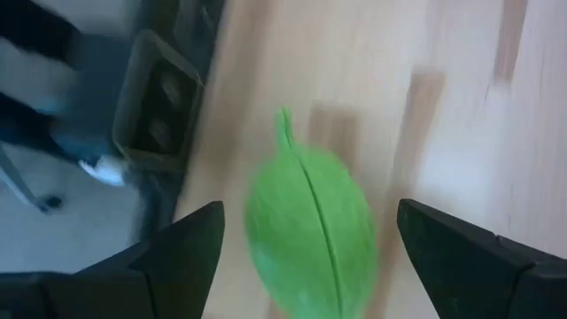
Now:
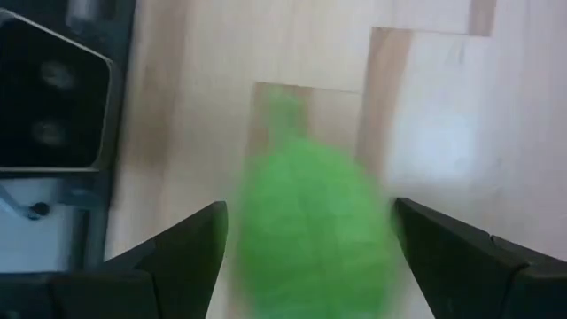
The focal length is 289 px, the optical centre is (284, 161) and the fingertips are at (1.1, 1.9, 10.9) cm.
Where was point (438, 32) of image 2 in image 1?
[467, 77]
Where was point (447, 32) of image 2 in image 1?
[476, 78]
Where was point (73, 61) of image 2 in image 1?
[179, 73]
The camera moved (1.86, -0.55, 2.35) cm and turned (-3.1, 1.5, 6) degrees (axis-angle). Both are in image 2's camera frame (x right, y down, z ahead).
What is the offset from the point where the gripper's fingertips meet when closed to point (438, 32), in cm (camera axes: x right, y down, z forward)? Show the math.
Same point in image 1: (467, 77)
Lens distortion: small, but there's too little parallax to triangulate reliably
Estimated depth ≈ 10.7 cm
Right of the camera = (x - centre x) × depth / focal length = (438 - 284) × 10.7 / 289 = 5.7 cm
Down from the camera = (y - centre y) × depth / focal length = (32 - 161) × 10.7 / 289 = -4.8 cm
From the fingertips = (right, down, depth) - fingertips = (5.7, -4.8, 10.7) - (1.1, 1.9, 10.9) = (4.6, -6.7, -0.2) cm
If I closed now, would that point be between the fingertips? no
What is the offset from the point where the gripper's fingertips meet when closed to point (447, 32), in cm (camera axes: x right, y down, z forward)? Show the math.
Same point in image 1: (476, 78)
Lens distortion: small, but there's too little parallax to triangulate reliably
Estimated depth ≈ 10.7 cm
Right of the camera = (x - centre x) × depth / focal length = (447 - 284) × 10.7 / 289 = 6.0 cm
Down from the camera = (y - centre y) × depth / focal length = (32 - 161) × 10.7 / 289 = -4.8 cm
From the fingertips = (right, down, depth) - fingertips = (6.0, -4.8, 10.7) - (1.1, 1.9, 10.9) = (4.9, -6.7, -0.2) cm
If I closed now, would that point be between the fingertips? no
